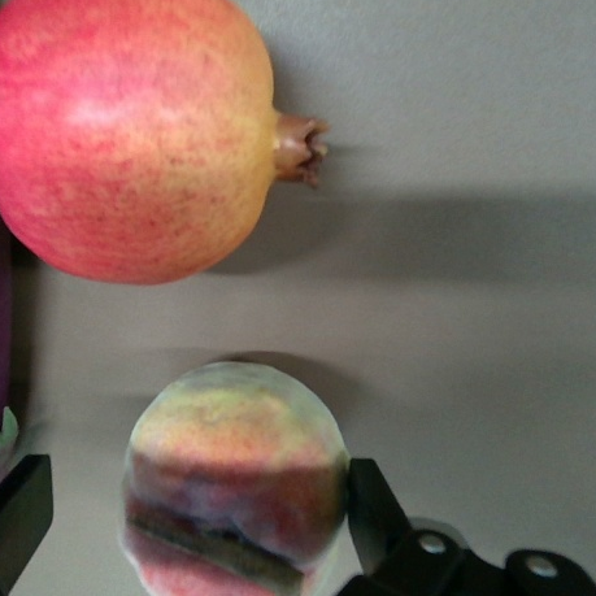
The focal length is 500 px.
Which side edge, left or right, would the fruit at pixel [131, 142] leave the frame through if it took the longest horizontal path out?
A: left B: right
B
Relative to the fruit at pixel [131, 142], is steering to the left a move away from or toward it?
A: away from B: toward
B
